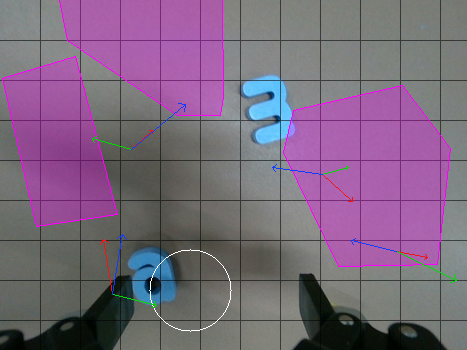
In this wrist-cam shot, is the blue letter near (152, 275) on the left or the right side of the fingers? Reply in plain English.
In the photo, the blue letter near (152, 275) is found to the left of the gripper.
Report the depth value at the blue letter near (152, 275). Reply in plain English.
The blue letter near (152, 275) is at a depth of 16.3 cm.
